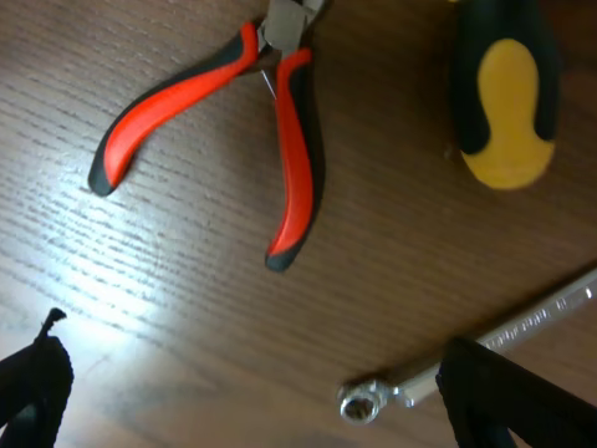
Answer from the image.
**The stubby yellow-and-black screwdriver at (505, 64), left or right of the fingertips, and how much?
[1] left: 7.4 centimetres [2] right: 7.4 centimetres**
2

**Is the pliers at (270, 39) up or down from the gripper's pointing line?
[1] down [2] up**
2

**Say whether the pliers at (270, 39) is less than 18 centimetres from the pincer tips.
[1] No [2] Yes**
2

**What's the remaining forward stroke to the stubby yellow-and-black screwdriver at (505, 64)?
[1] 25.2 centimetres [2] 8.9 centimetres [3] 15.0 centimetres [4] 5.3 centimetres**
4

